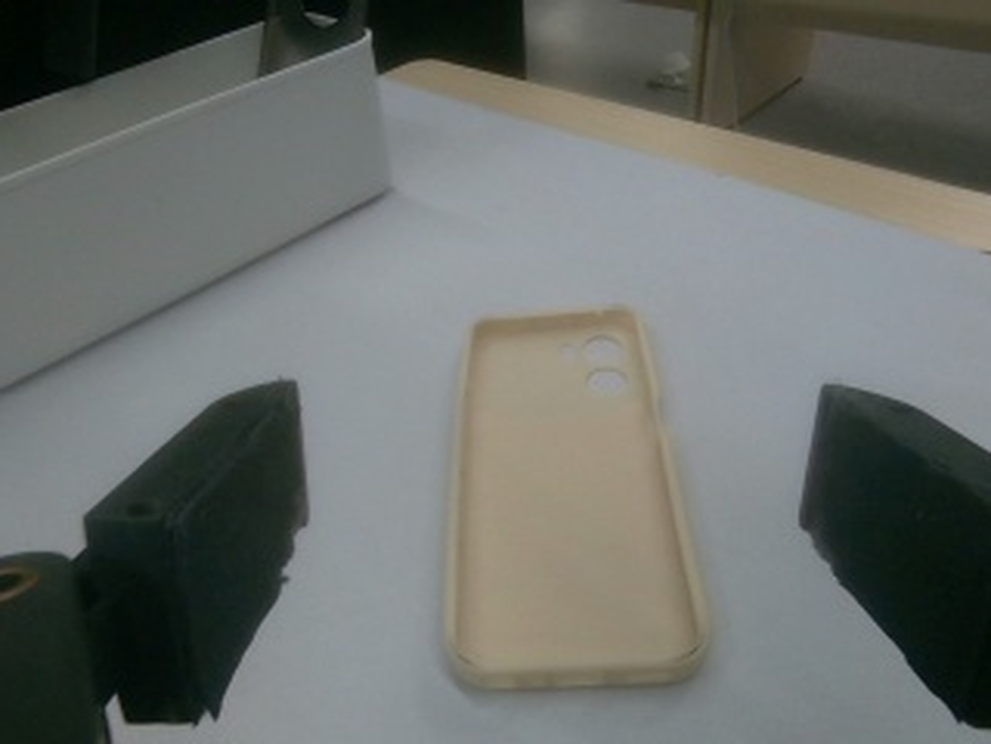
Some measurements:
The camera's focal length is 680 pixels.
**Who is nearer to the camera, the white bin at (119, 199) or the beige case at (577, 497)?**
the beige case

